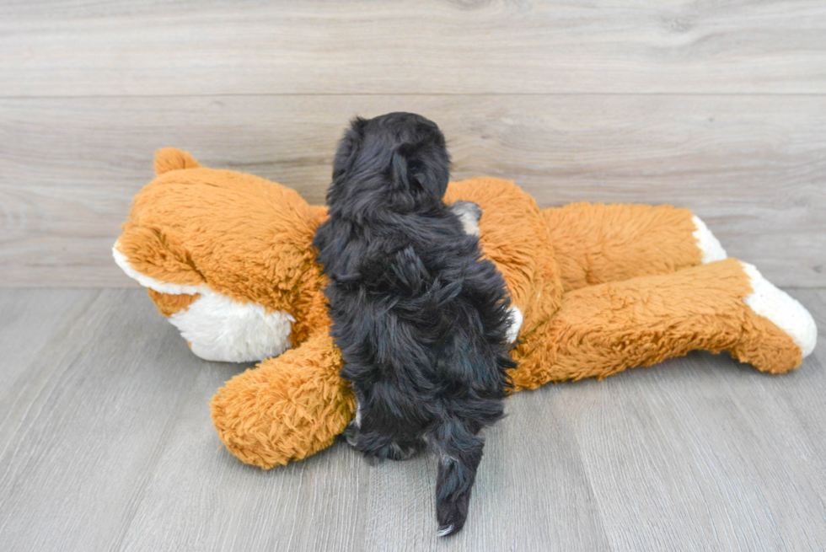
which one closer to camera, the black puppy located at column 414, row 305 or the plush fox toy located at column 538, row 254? That's the black puppy.
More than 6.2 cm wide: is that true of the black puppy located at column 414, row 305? Yes
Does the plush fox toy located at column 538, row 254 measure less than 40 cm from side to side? Yes
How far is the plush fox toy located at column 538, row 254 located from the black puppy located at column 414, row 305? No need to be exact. 0.16 m
